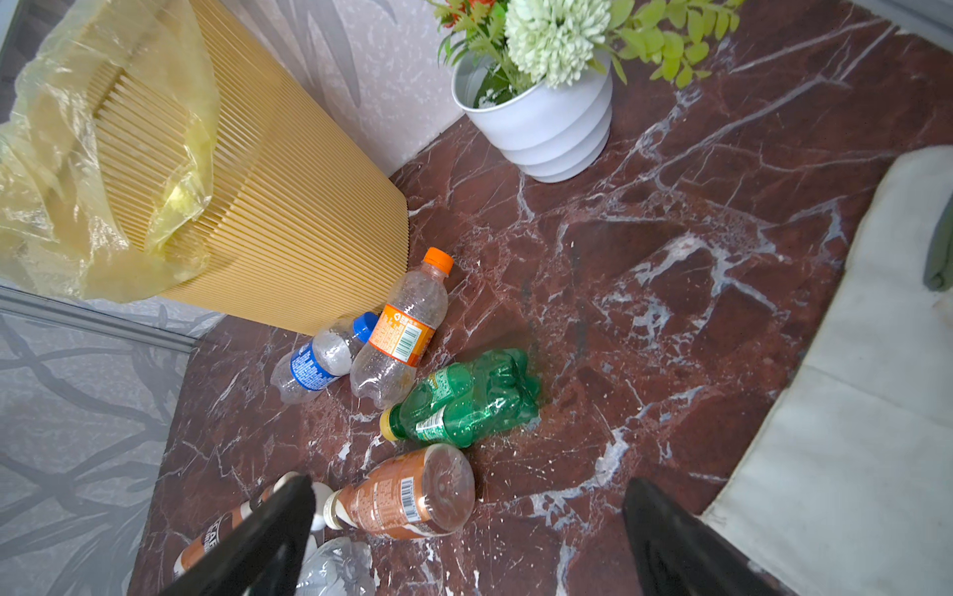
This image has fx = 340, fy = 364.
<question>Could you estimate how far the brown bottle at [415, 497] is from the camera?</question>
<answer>~23.5 centimeters</answer>
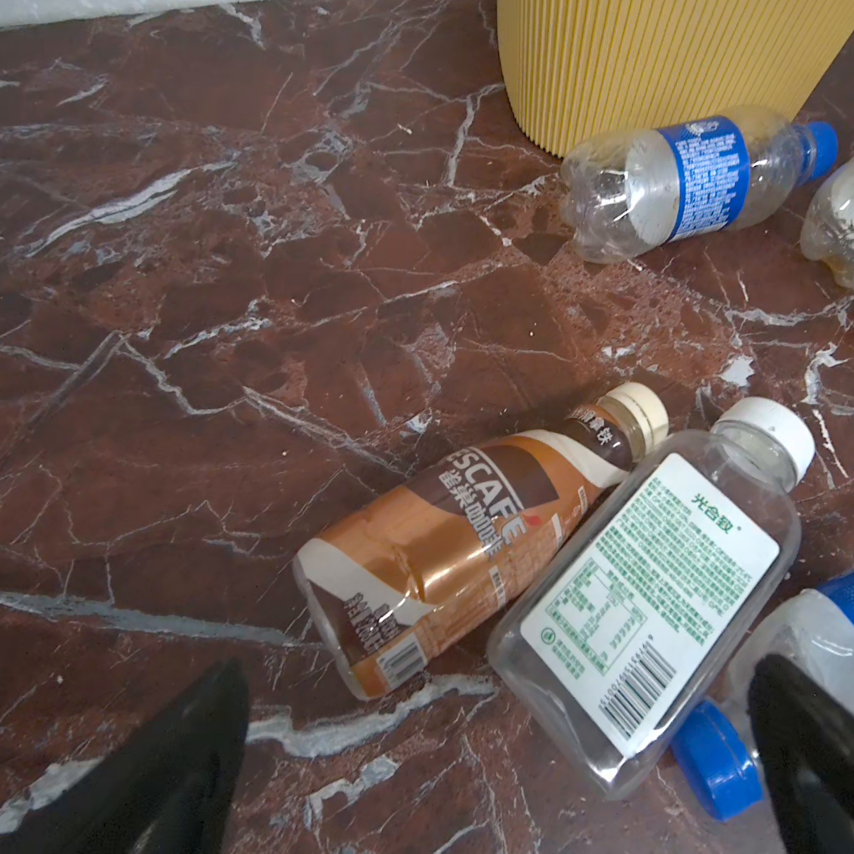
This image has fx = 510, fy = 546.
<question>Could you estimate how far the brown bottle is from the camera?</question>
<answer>~16.7 centimeters</answer>
